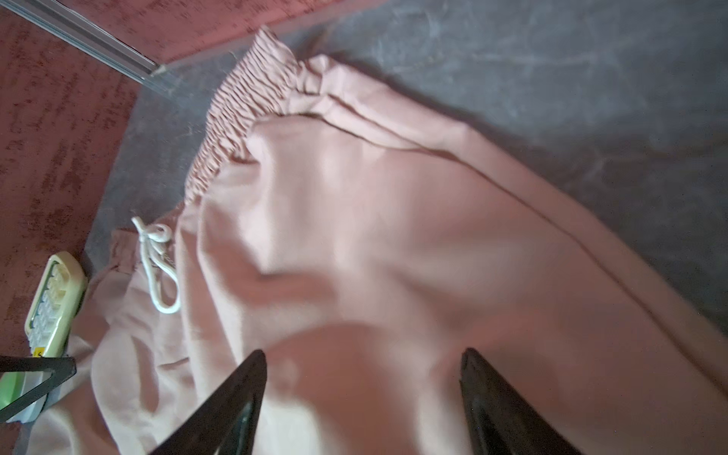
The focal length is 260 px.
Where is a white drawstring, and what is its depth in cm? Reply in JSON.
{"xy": [155, 234], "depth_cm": 21.4}
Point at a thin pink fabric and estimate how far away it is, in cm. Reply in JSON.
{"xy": [375, 247], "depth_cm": 13.2}
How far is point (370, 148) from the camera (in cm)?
14.7
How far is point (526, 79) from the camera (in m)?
0.12
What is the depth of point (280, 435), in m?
0.11
